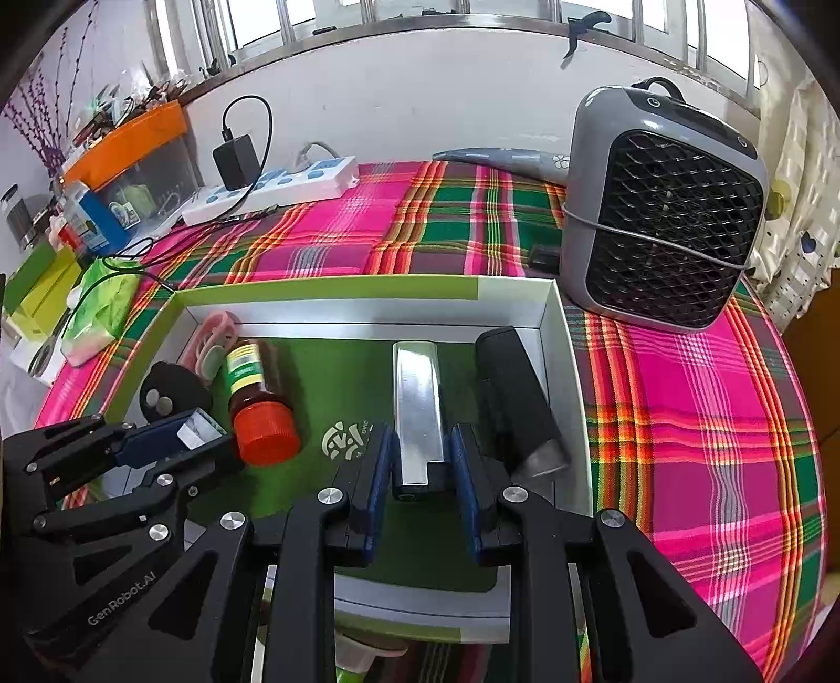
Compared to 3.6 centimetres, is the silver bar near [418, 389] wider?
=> No.
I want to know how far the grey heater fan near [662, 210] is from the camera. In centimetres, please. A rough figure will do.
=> 11 centimetres.
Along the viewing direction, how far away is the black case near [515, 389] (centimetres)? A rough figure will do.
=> 12 centimetres.
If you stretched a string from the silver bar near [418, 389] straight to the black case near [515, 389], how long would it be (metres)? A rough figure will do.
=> 0.04 metres.
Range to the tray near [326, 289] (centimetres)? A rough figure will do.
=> 16 centimetres.
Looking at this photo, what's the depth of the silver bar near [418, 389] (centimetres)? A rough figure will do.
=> 14 centimetres.
